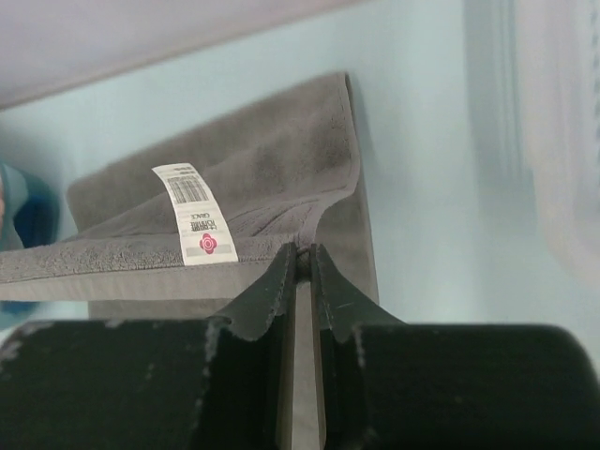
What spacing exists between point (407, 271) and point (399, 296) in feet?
0.07

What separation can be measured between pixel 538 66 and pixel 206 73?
30.6 centimetres

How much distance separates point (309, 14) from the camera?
341 mm

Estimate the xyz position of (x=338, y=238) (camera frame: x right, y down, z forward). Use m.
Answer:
(0.029, 0.009, 0.304)

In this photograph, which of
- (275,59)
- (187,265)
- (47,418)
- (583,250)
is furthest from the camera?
(275,59)

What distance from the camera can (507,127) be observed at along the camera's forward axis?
26.9cm

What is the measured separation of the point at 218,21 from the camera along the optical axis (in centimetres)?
35.0

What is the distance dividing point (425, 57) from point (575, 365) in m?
0.32

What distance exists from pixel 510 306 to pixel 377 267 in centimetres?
9.8

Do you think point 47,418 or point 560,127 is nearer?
point 47,418

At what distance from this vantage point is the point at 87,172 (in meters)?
0.45

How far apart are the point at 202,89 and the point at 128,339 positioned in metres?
0.40

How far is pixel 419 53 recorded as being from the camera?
0.30m

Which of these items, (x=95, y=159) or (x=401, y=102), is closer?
(x=401, y=102)

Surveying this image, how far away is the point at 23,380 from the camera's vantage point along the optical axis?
0.03m

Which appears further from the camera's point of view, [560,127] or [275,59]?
[275,59]

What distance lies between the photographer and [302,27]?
0.35 m

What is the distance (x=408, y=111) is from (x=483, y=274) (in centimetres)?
14.2

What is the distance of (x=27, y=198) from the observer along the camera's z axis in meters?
0.43

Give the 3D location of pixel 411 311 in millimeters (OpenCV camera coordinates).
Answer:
(83, 65, 284)

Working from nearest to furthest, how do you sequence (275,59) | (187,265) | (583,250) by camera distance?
1. (187,265)
2. (583,250)
3. (275,59)

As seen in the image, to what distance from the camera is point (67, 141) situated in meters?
0.47

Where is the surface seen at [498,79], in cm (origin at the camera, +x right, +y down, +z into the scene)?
(14.7, -11.2, 27.4)
